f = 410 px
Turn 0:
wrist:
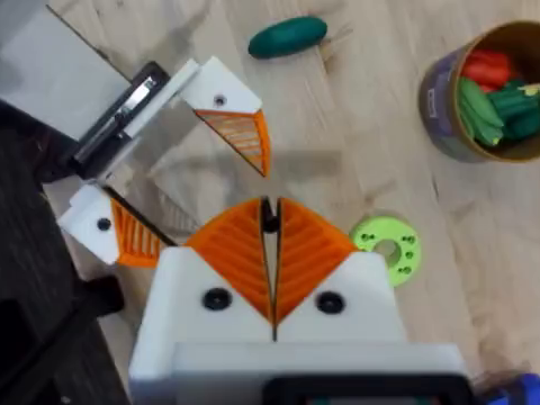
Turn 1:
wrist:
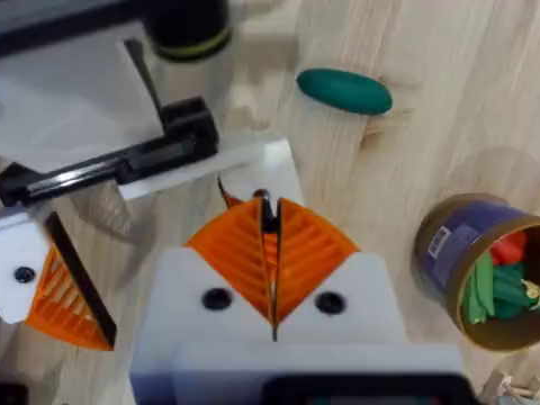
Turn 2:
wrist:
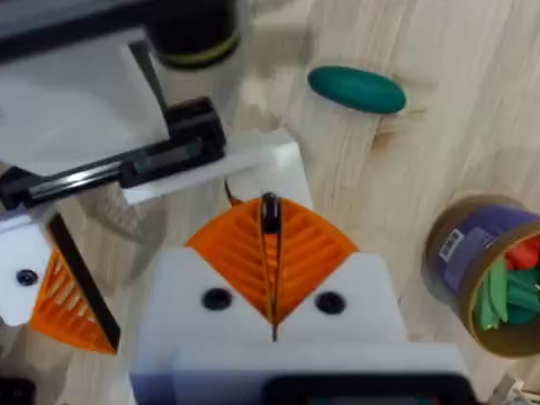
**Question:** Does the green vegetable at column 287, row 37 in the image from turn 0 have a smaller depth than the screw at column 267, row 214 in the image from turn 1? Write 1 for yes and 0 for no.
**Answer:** 0

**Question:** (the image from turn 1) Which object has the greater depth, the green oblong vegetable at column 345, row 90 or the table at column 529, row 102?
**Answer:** table

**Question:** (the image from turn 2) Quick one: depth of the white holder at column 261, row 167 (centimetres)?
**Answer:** 20.3

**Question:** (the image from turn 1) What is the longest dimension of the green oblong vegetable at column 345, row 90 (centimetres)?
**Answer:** 8.9

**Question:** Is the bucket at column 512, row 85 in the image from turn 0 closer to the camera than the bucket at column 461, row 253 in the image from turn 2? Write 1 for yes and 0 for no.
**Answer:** 0

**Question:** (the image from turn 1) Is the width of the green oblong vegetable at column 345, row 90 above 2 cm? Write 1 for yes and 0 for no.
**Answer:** 1

